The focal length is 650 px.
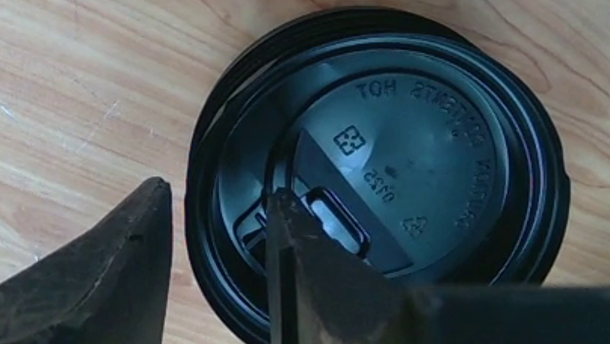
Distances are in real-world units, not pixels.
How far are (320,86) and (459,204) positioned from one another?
1.92 inches

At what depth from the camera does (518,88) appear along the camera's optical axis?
15.8 centimetres

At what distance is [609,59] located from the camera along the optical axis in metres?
0.203

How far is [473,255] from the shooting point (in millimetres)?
177

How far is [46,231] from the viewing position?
0.202 m

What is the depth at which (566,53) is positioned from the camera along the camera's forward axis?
19.9cm

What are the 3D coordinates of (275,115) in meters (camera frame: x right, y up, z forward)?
(-0.007, 0.014, 0.154)

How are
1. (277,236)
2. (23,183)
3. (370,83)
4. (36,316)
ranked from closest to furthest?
1. (36,316)
2. (277,236)
3. (370,83)
4. (23,183)

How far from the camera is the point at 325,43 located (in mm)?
153

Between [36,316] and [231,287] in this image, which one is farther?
[231,287]

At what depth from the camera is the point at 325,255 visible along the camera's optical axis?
0.327 ft

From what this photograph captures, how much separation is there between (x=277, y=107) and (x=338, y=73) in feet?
0.055

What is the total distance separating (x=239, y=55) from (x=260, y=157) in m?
0.029

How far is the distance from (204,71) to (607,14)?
0.119 metres

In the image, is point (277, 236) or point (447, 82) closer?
point (277, 236)

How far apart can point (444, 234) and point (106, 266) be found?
0.104m

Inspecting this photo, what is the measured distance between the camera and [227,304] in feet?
0.549

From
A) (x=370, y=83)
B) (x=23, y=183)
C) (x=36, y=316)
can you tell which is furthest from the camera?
(x=23, y=183)

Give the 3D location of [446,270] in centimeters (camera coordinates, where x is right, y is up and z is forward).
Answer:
(3.7, -2.6, 17.8)

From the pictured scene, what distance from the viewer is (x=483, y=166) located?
168mm

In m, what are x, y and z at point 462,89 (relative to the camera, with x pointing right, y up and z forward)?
(0.038, 0.020, 0.159)

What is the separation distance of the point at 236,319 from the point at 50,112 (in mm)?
78

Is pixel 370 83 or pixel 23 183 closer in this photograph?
pixel 370 83
